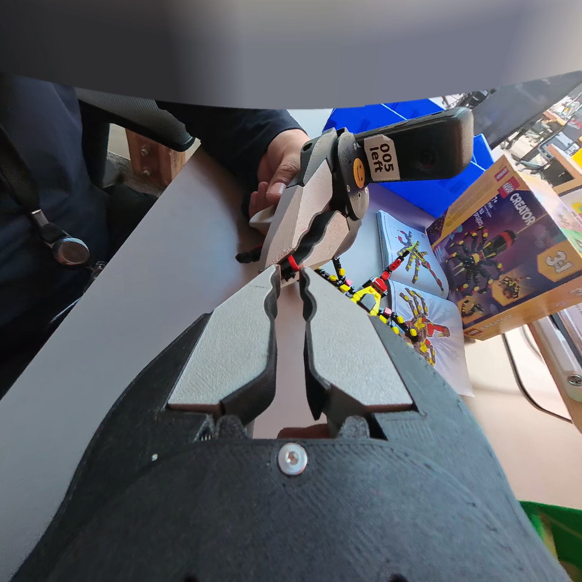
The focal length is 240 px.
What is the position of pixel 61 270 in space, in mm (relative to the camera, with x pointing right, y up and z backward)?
(-229, 20, -243)

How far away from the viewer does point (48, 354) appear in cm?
15.7

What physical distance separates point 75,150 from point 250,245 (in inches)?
7.56

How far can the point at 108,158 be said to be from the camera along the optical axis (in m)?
1.161

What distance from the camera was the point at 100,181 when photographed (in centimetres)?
47.2

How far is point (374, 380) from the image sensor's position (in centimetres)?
7.0

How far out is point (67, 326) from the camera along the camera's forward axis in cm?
16.8

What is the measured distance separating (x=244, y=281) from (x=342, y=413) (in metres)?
0.188

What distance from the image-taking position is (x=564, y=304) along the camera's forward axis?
0.797ft

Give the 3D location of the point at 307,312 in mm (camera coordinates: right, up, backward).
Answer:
(7, -10, -111)

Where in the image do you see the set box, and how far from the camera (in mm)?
(516, 252), 266 mm

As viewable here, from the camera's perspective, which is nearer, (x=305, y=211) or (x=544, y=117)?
(x=305, y=211)

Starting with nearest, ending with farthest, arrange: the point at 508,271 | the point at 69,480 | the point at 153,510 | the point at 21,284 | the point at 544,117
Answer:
the point at 153,510
the point at 69,480
the point at 21,284
the point at 508,271
the point at 544,117

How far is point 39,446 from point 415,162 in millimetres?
311

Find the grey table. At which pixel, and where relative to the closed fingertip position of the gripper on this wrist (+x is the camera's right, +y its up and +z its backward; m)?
(157,283), offset (-0.112, -0.008, -0.054)

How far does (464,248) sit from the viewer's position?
33.5cm

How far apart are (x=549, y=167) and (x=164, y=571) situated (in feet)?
9.089

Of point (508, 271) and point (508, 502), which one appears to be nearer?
point (508, 502)

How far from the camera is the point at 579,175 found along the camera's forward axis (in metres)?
1.488
